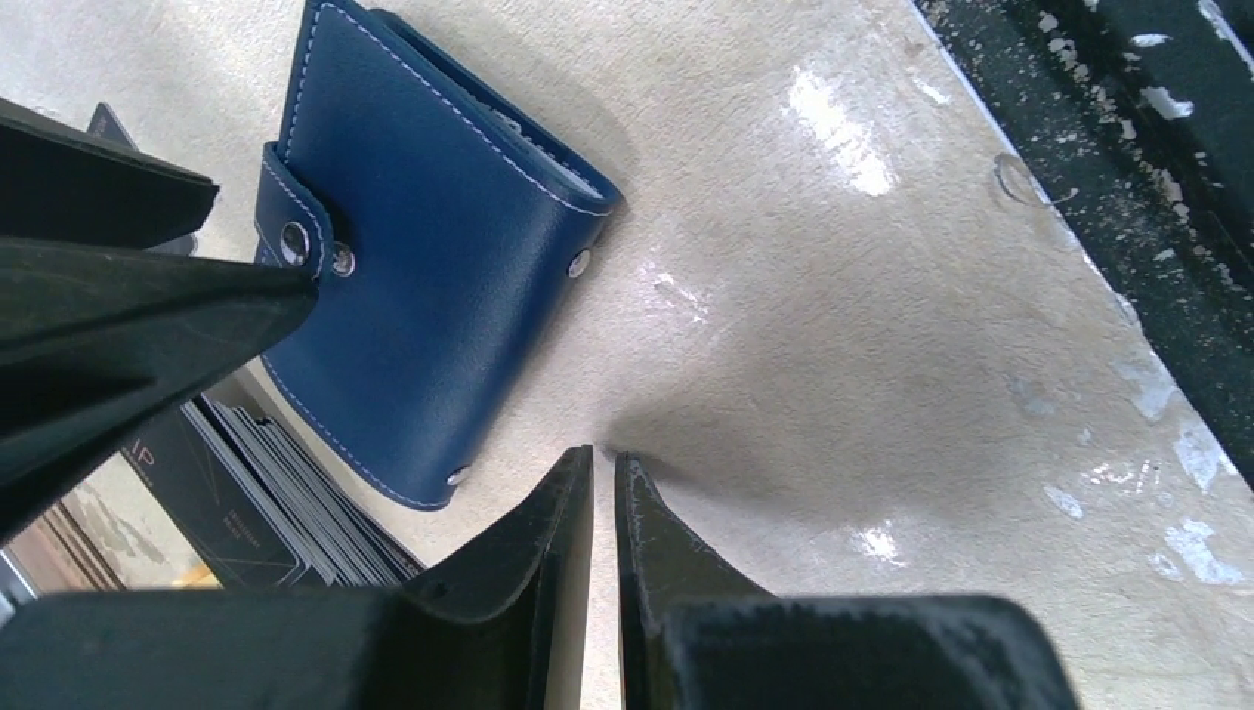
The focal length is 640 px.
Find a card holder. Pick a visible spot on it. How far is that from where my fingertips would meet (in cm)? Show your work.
Where the fingertips would meet: at (602, 465), depth ~ 14.8 cm
Card holder: at (432, 207), depth ~ 13.3 cm
Ahead = object depth - fingertip depth = 13.3 - 14.8 = -1.5 cm
Right of the fingertips ~ -3.5 cm
Down from the fingertips ~ -5.6 cm
Straight-line distance = sqrt(ahead**2 + right**2 + down**2) = sqrt((-1.5)**2 + (-3.5)**2 + (-5.6)**2) = 6.8 cm
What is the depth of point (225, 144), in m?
0.181
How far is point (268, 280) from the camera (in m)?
0.128
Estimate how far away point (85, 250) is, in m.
0.098
